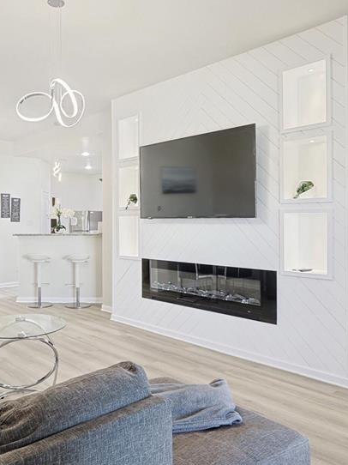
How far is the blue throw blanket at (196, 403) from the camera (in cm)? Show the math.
Edge pixels: (152, 394), (228, 386)
True size ≈ 31.5 cm
Apparent size = √((228 - 152)² + (394 - 386)²) = 76 px
Focal length ≈ 430 px
Depth = focal length · true size / apparent size = 430 · 31.5 / 76 = 178.2 cm
